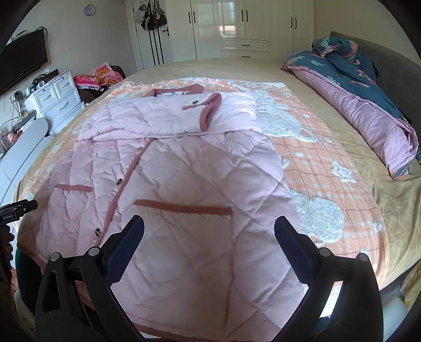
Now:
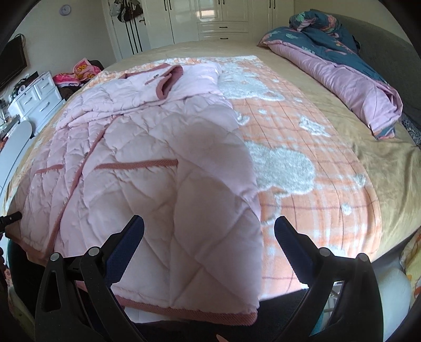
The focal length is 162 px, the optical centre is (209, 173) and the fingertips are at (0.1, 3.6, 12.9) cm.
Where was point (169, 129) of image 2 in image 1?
[218, 171]
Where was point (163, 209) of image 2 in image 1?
[223, 259]
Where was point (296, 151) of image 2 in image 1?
[330, 200]
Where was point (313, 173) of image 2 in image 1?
[342, 222]
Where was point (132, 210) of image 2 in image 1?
[189, 259]
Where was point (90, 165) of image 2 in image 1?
[127, 197]
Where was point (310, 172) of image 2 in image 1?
[339, 222]
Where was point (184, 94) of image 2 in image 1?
[226, 129]
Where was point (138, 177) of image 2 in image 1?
[192, 224]
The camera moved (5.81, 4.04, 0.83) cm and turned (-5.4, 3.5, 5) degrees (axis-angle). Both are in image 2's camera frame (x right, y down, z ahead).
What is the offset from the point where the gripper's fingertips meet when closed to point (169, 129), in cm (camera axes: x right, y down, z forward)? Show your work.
Same point in image 1: (218, 171)
Lens distortion: small
Without the rotation = (218, 171) rotated by (5.4, -3.5, -5) degrees = (207, 155)
Shift in x = 207 - 169 = 38 px
Pixels from centre = 207 - 209 = -2 px
Depth = (focal length × move right - pixels from centre × move ahead) / shift = (162 × 5.81 - (-2) × 0.83) / 38 = (941.22 - (-1.66)) / 38 = 942.88 / 38 = 24.8 cm
Right of the camera ≈ -6.4 cm
Down from the camera ≈ -6.9 cm
Offset = (right, down, depth) - fingertips = (-6.4, -6.9, 24.8) - (0.1, 3.6, 12.9) = (-6.5, -10.5, 11.9) cm
Between the fingers? no
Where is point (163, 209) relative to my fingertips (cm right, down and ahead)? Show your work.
Same point in image 1: (223, 259)
Lens distortion: too large to triangulate
Estimated depth ≈ 15.5 cm
Right of the camera ≈ -4.6 cm
Down from the camera ≈ 3.6 cm
Offset = (right, down, depth) - fingertips = (-4.6, 3.6, 15.5) - (0.1, 3.6, 12.9) = (-4.7, 0.0, 2.6) cm
Between the fingers? no
